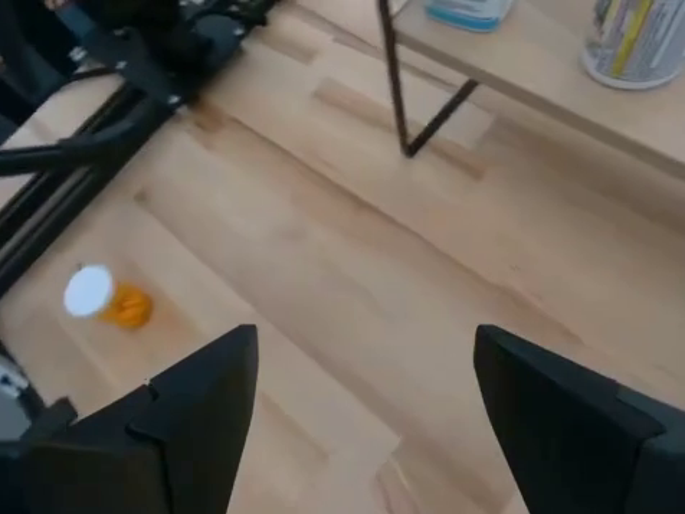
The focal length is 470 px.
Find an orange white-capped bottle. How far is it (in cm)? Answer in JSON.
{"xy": [105, 300], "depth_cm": 38.6}
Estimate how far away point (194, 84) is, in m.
0.519
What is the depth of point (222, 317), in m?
0.424
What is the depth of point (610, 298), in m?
0.345
